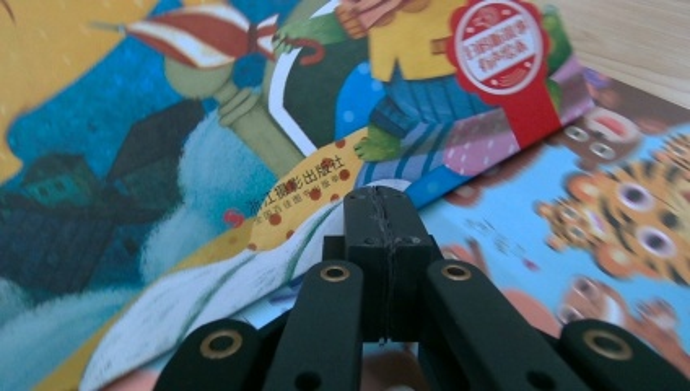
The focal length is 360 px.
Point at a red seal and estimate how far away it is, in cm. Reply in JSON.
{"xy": [498, 43], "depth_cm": 12.6}
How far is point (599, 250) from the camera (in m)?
0.101
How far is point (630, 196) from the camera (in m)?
0.108
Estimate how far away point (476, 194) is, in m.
0.117
